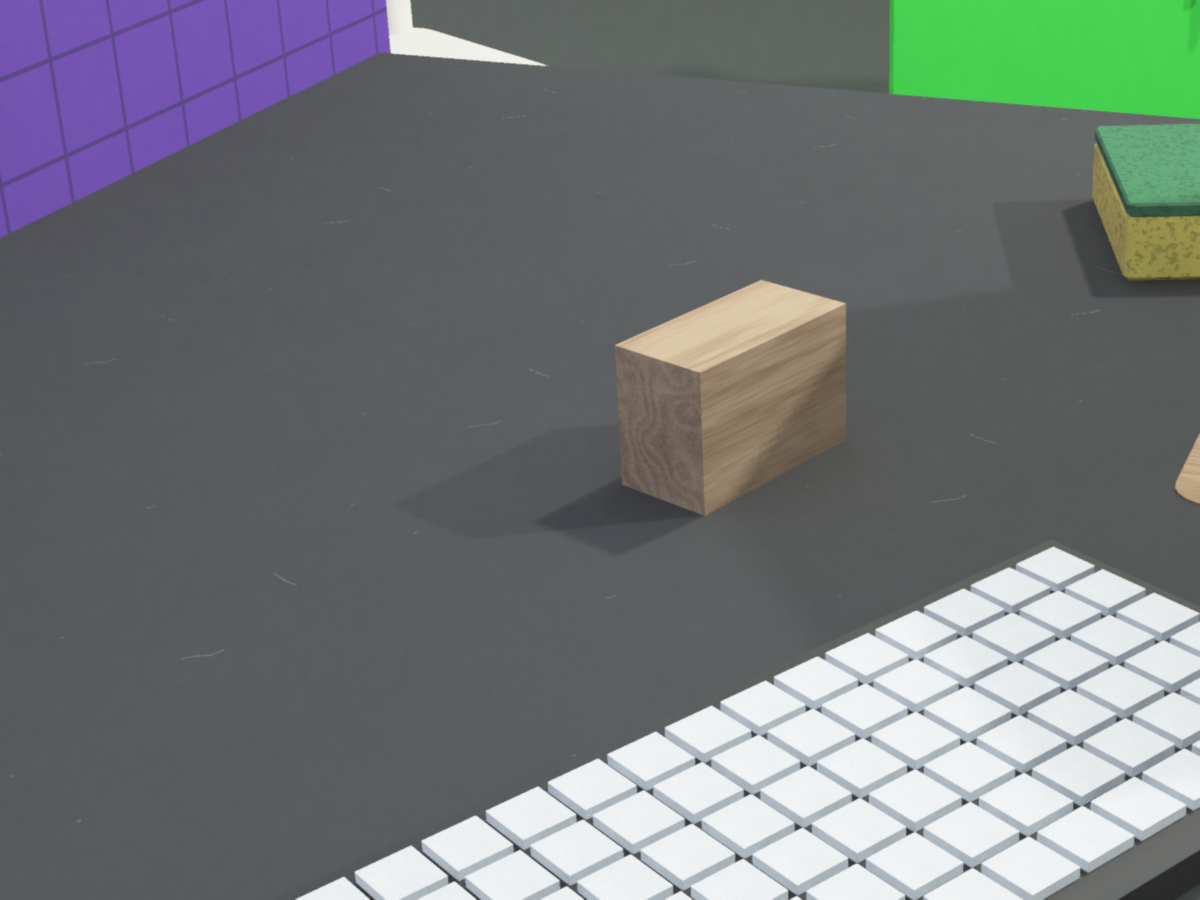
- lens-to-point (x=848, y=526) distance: 698mm
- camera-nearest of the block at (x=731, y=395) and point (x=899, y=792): Point (x=899, y=792)
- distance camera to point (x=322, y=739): 599mm
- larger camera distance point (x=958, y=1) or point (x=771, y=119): Point (x=958, y=1)
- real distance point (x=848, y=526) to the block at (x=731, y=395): 57mm
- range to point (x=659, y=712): 602mm
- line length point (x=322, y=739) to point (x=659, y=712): 94mm
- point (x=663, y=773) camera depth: 545mm
